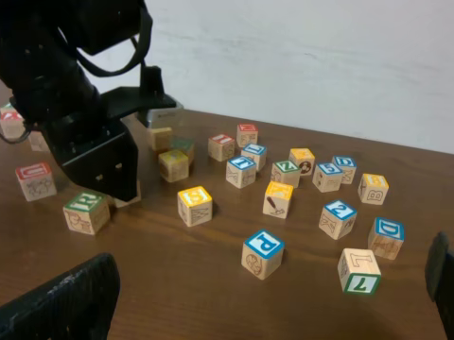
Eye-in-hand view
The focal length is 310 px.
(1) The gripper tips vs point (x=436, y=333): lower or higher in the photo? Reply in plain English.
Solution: In the photo, the gripper tips appear higher than point (x=436, y=333).
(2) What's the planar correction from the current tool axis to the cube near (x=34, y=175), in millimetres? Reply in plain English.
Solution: The alignment correction needed for the cube near (x=34, y=175) in the gripper's own frame is 267 millimetres to the left and 77 millimetres down.
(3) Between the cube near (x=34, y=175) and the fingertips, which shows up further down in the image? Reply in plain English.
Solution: The fingertips are further down in the image.
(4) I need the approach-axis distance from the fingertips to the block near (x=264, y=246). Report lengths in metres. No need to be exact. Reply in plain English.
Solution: Measured along the approach axis, the fingertips are short of the block near (x=264, y=246) by 0.17 metres.
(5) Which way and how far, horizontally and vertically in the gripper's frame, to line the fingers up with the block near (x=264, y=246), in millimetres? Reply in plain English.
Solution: The in-plane displacement from the gripper axis to the block near (x=264, y=246) amounts to 7 millimetres to the left and 119 millimetres down.
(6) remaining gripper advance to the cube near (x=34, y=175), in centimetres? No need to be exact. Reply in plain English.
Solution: Along where the gripper points, the separation between its tips and the cube near (x=34, y=175) is 23 centimetres.
